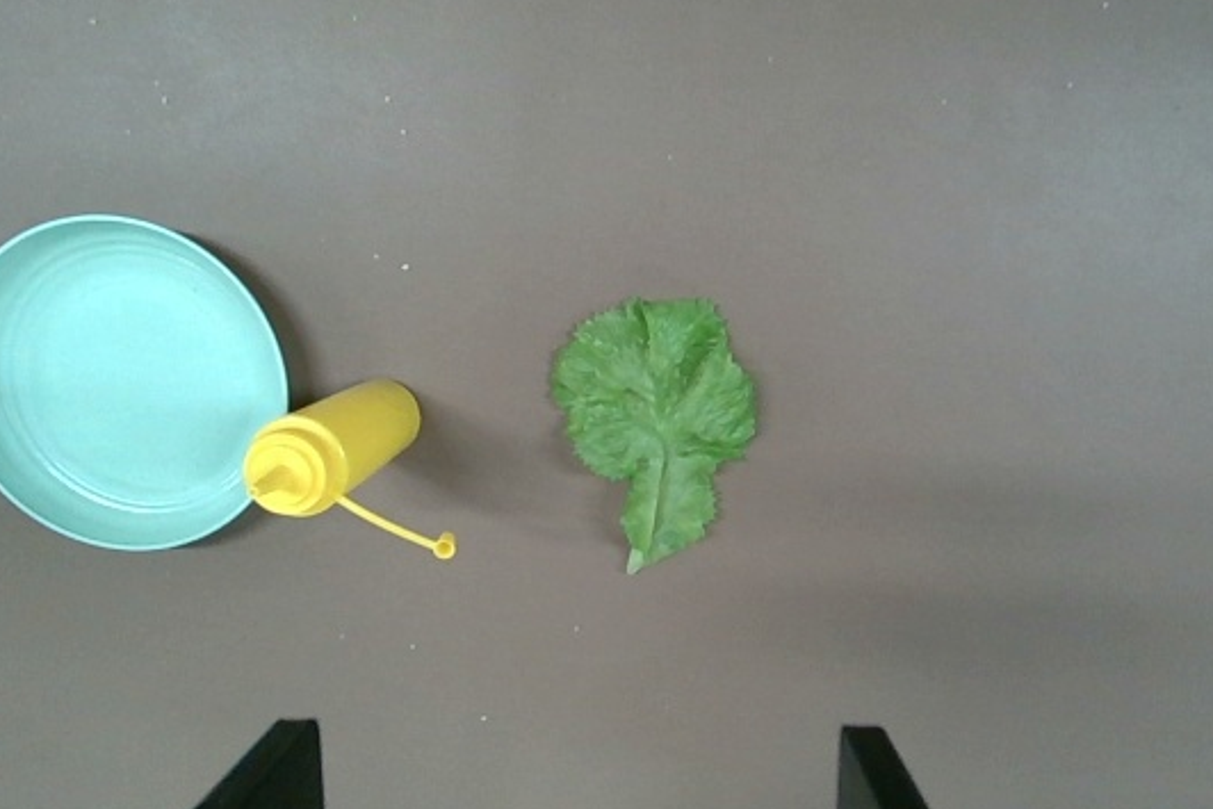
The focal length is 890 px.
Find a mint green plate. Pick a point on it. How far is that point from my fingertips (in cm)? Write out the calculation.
Where the fingertips would meet: at (588, 746), depth ~ 16.4 cm
Mint green plate: at (117, 374), depth ~ 52.7 cm
Ahead = object depth - fingertip depth = 52.7 - 16.4 = 36.3 cm
Right of the fingertips ~ -30.8 cm
Down from the fingertips ~ -9.0 cm
Straight-line distance = sqrt(ahead**2 + right**2 + down**2) = sqrt(36.3**2 + (-30.8)**2 + (-9.0)**2) = 48.4 cm
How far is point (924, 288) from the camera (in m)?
0.523
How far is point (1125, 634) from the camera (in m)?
0.565
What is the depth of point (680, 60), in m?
0.498
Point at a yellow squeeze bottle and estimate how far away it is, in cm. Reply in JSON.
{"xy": [324, 450], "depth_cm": 40.4}
